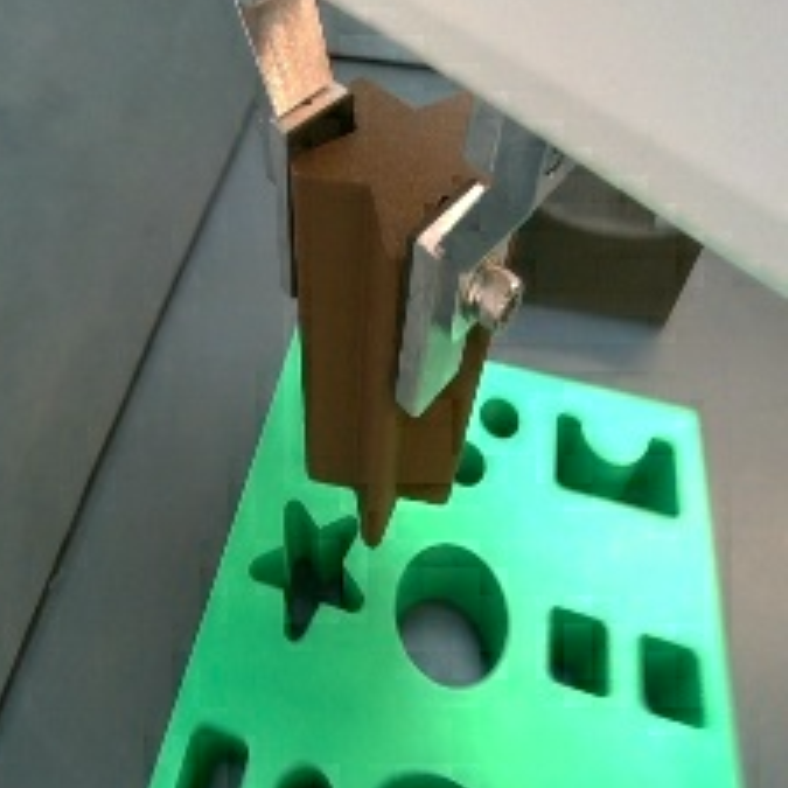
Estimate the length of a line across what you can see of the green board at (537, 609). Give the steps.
True span ≈ 24.2 cm
Edges: (208, 609), (719, 609)
Span in pixels = 719 - 208 = 511 px
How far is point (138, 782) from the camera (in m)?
0.276
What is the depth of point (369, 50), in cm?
58.4
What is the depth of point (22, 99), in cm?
35.4
